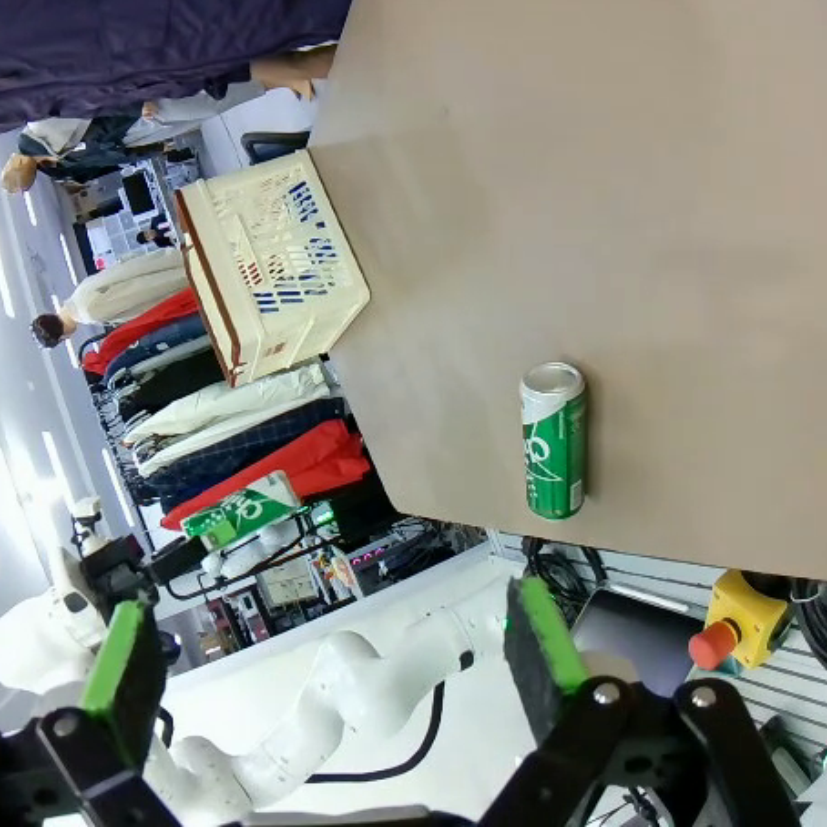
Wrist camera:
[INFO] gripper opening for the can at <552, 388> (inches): 2.0
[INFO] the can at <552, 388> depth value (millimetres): 516
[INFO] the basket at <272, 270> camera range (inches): 34.6
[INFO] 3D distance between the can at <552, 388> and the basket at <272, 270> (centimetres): 48.5
